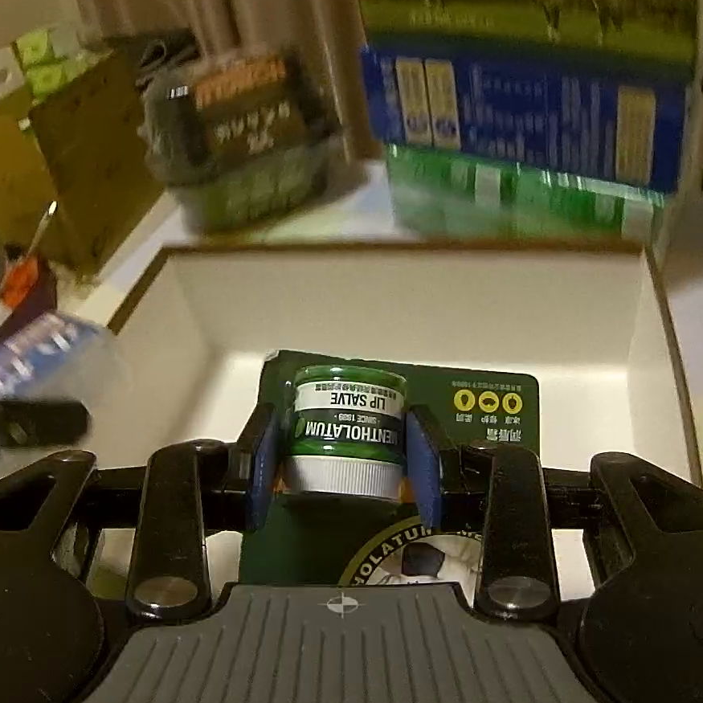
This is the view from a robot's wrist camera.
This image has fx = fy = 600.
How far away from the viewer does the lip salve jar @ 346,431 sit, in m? about 0.121 meters
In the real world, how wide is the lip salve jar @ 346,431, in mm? about 24 millimeters
